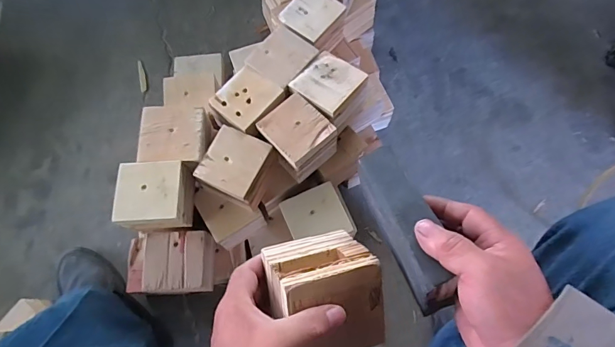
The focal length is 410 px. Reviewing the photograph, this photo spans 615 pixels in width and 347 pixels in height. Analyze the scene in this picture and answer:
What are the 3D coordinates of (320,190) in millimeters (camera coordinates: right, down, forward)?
(21, 27, 659)

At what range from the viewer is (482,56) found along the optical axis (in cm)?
94.2

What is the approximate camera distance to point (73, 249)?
782 millimetres

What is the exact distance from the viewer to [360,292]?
36.4 cm

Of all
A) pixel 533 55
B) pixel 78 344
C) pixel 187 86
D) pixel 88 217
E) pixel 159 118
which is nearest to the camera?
pixel 78 344

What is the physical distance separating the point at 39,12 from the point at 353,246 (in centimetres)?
104.1

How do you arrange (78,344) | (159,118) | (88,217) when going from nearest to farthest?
1. (78,344)
2. (159,118)
3. (88,217)

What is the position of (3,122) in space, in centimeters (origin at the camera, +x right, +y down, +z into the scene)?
(-70.2, -11.8, 94.9)

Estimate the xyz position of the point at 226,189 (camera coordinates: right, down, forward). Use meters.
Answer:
(-0.118, 0.023, 0.596)

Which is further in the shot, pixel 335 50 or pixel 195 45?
pixel 195 45

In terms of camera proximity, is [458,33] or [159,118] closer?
[159,118]

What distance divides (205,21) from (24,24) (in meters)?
0.44

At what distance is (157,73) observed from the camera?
969mm

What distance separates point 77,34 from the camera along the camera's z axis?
1.01m

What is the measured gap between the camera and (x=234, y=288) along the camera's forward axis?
37.3cm

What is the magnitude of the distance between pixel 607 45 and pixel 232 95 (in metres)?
0.86

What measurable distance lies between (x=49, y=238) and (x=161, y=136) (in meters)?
0.42

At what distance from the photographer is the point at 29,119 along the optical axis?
0.95 metres

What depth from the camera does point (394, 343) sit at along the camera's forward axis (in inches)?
28.14

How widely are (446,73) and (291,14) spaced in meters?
0.41

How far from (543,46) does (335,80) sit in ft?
2.00

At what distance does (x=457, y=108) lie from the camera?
35.13 inches
